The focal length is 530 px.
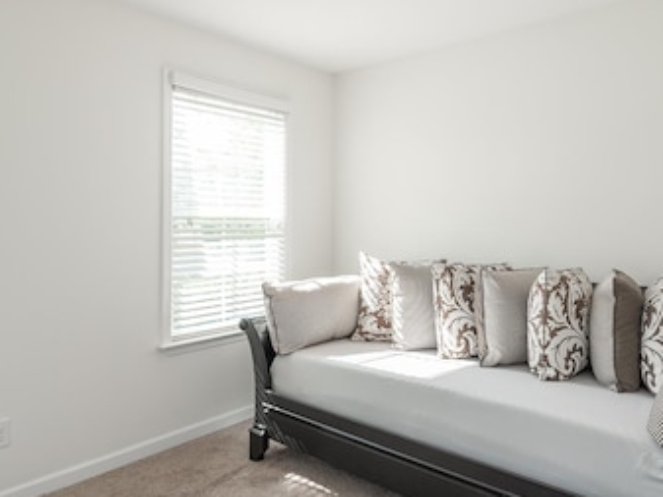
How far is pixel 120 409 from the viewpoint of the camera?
2912 mm

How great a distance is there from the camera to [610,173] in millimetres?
2791

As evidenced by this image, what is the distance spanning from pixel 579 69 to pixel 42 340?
3097mm

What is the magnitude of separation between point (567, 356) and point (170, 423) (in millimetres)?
2181

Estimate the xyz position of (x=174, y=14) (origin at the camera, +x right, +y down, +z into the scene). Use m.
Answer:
(-0.88, -1.32, 2.97)

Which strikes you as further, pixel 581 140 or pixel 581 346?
pixel 581 140

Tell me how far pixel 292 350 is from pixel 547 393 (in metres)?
1.32

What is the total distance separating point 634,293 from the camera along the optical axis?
227 centimetres

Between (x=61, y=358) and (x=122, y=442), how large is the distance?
1.96 ft

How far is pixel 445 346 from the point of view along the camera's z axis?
107 inches

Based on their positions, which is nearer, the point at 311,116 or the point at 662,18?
the point at 662,18

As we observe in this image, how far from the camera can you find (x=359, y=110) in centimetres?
396

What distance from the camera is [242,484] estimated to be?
2680mm

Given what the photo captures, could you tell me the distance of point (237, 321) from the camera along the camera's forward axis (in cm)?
349

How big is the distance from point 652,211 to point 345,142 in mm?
2150

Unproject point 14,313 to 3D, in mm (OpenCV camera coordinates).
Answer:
(-1443, 291, 2488)

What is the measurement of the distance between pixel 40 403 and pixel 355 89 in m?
2.85

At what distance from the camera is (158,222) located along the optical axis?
3.03 meters

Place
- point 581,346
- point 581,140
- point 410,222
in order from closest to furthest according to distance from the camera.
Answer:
point 581,346, point 581,140, point 410,222

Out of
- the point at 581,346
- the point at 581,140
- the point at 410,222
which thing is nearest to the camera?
the point at 581,346

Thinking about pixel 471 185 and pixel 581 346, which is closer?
pixel 581 346

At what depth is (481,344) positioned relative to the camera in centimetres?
261

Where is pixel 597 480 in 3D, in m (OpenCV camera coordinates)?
(0.88, 0.77, 1.78)
